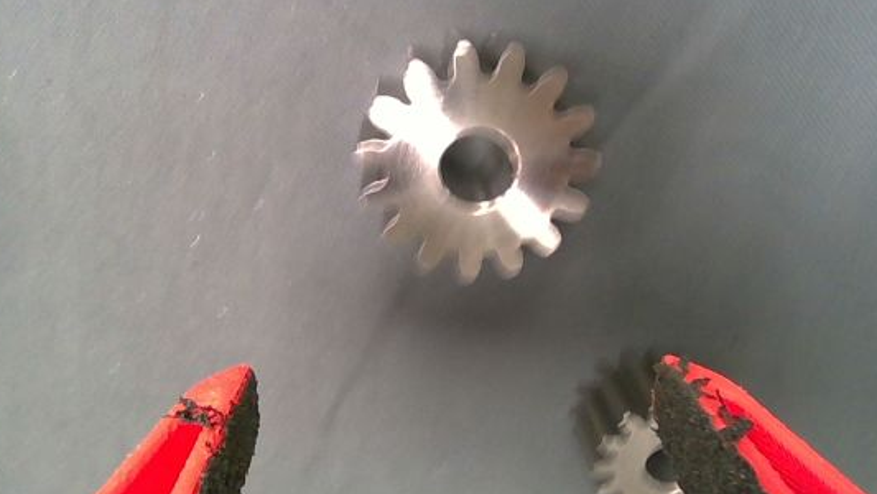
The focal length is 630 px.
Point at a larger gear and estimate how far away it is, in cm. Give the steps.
Pixel: (479, 168)
Edges: (404, 240), (562, 67)
Size in pixels = sqrt((562 - 404)^2 + (240 - 67)^2) = 234 px
True size ≈ 5.5 cm
Distance = focal length * true size / size in pixels = 630 * 5.5 / 234 = 14.8 cm
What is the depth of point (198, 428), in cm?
7.5
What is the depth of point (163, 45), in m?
0.14
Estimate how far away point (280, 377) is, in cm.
17.1
